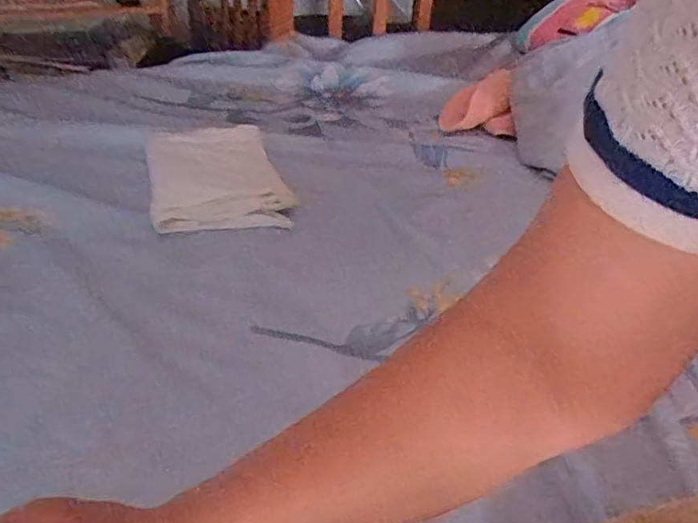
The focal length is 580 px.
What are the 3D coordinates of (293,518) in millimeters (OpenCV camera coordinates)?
(-27, 125, 280)

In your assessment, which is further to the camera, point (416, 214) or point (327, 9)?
point (327, 9)

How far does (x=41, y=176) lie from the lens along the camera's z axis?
70.9 centimetres

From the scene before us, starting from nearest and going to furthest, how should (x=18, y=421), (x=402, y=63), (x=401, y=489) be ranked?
(x=401, y=489) < (x=18, y=421) < (x=402, y=63)

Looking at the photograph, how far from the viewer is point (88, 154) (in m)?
0.776

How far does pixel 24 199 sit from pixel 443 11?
88.1cm

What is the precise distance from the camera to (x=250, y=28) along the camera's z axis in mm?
1384

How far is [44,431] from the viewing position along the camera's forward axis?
0.445m

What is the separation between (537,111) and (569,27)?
451 mm

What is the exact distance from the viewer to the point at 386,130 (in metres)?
0.897

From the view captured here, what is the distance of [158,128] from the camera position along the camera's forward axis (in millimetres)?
803

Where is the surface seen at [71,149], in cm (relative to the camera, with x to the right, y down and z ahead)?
(-37.3, -15.1, 77.7)

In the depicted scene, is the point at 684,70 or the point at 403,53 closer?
the point at 684,70

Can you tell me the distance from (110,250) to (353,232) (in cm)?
27.4

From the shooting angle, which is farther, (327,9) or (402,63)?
(327,9)

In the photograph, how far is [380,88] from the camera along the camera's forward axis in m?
1.000

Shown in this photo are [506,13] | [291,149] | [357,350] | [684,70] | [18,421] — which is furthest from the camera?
[506,13]

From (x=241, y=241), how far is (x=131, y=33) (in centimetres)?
107.4

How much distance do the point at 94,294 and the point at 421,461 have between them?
0.423 meters

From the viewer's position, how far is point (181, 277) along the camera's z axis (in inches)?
23.99

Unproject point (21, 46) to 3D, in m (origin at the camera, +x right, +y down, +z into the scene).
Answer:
(-0.820, -0.538, 1.446)

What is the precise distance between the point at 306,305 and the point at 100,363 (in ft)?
0.642

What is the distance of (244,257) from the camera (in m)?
0.633
